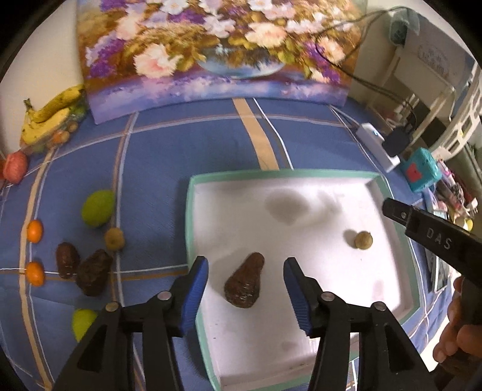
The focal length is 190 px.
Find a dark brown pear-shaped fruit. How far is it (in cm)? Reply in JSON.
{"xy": [245, 284], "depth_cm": 15.2}
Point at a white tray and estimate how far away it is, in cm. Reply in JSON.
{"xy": [301, 346], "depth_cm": 15.2}
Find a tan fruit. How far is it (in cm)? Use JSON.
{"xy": [363, 240], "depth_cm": 19.5}
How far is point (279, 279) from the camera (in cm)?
18.3
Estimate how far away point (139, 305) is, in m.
0.071
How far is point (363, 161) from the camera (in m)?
0.291
